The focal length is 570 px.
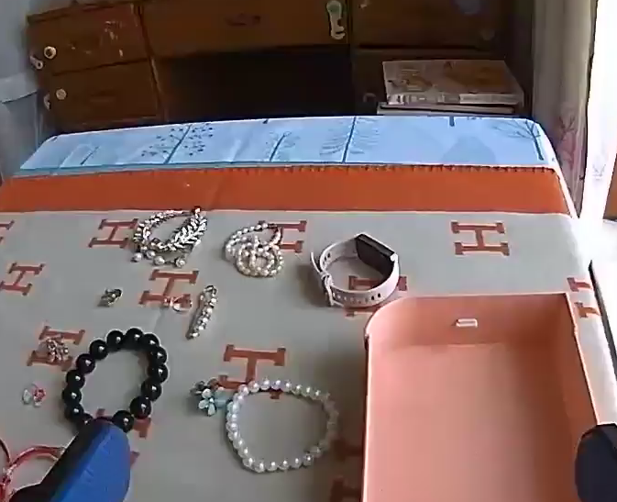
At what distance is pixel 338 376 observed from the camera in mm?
376

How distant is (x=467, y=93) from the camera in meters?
0.929

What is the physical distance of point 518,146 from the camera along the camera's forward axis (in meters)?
0.583

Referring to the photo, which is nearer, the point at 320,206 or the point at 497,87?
the point at 320,206

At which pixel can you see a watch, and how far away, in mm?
[361, 269], 457 mm

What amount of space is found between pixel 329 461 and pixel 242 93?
1.243m

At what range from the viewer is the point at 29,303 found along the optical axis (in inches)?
18.78

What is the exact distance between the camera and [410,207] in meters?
0.514

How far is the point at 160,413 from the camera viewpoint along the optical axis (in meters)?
0.368

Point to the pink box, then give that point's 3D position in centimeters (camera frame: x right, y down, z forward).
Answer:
(476,437), at (10.2, 11.4, 32.1)

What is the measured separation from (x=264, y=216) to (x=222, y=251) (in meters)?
0.059

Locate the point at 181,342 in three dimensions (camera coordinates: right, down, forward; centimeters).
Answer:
(-9.7, 6.9, 41.8)

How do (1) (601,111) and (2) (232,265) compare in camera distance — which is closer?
(2) (232,265)

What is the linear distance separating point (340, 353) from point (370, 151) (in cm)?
28.1

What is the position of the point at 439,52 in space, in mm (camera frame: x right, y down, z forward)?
(283, -441, 1169)

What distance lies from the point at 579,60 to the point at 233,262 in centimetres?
55.1

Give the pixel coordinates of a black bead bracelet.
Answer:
(115, 379)

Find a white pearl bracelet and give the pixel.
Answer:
[283, 425]

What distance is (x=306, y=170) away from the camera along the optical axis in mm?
586

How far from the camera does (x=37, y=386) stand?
15.54 inches

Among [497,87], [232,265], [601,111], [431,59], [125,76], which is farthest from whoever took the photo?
[125,76]
